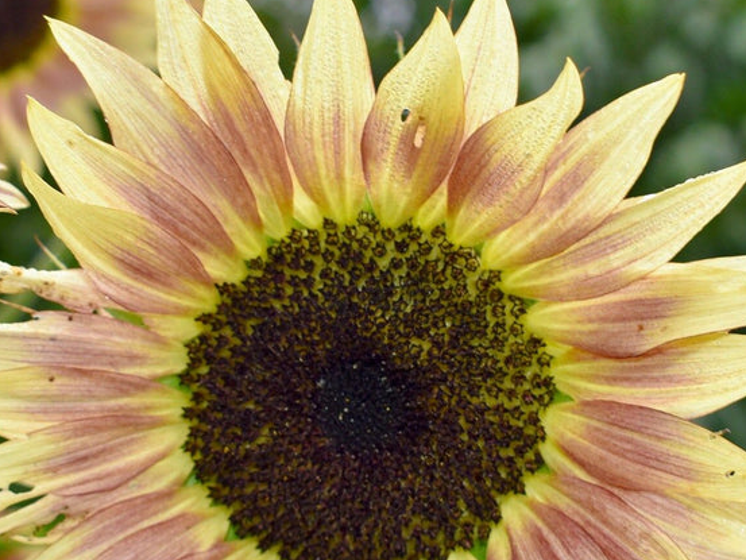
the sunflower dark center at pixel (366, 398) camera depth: 33.0 centimetres
